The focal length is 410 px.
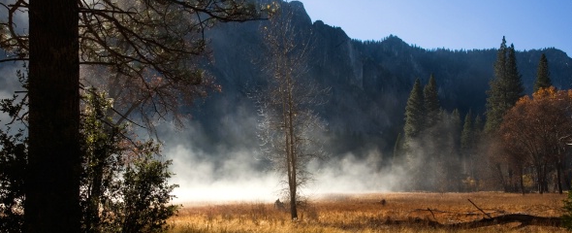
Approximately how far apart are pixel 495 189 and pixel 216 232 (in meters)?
62.5

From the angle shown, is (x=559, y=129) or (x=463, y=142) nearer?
(x=559, y=129)

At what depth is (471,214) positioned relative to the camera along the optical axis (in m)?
17.4

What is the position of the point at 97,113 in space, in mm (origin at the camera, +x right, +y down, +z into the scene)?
(-2001, -37, 4276)

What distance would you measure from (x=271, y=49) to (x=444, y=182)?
2042 inches

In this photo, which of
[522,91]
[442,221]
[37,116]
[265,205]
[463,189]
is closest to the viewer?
[37,116]

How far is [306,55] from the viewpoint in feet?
59.7

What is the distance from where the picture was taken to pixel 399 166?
69398 millimetres

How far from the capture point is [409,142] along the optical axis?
6366 centimetres

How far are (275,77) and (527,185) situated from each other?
58.9 meters

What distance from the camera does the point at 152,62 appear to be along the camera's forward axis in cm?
537

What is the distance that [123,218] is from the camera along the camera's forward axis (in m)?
4.23

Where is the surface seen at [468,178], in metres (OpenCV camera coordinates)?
(31.76, 10.73, 73.29)

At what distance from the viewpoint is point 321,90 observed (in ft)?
58.5

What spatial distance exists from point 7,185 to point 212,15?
331 cm

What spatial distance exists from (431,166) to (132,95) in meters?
57.3

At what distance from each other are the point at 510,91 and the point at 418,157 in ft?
51.8

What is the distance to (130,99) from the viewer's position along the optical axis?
12.1m

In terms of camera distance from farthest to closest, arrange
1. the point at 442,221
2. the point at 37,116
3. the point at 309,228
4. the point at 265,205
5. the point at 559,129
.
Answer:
the point at 559,129
the point at 265,205
the point at 442,221
the point at 309,228
the point at 37,116

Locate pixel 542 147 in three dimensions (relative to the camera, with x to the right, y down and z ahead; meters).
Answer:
(24.65, 2.94, 40.84)

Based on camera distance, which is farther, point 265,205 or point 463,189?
point 463,189

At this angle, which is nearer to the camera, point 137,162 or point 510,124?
point 137,162

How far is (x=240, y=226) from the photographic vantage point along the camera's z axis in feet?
42.4
